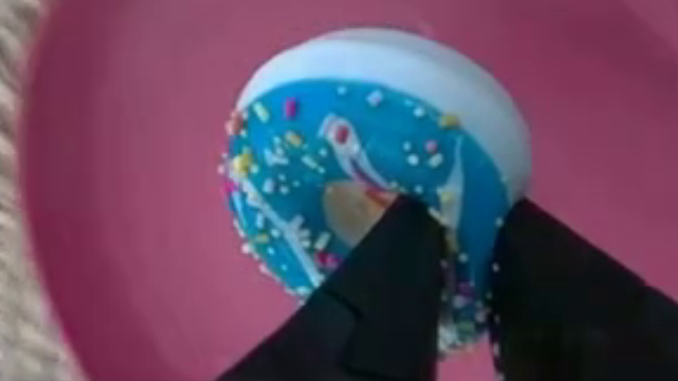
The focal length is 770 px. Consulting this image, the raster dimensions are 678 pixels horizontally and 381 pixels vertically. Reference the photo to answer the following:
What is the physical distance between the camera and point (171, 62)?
0.186m

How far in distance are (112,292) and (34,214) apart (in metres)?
0.030

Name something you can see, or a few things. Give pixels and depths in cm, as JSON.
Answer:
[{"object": "small blue donut", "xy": [362, 183], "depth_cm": 10.5}]

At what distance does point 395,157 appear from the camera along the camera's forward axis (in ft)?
0.329

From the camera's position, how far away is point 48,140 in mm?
193

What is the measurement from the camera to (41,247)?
204mm

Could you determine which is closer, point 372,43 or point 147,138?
point 372,43

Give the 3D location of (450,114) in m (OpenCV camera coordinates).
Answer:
(0.014, -0.010, 0.096)

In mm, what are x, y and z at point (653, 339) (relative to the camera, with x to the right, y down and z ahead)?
(26, 12, 64)

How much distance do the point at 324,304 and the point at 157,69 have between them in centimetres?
13.0

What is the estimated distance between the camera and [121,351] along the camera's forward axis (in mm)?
217

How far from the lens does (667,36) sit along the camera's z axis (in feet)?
0.432

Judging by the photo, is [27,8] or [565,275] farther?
[27,8]

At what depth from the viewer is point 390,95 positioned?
3.85 inches

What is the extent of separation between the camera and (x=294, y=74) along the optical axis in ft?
0.342

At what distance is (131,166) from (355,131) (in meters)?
0.115

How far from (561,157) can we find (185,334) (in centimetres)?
11.7

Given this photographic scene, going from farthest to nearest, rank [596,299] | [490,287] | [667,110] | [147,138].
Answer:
[147,138] > [667,110] > [490,287] > [596,299]
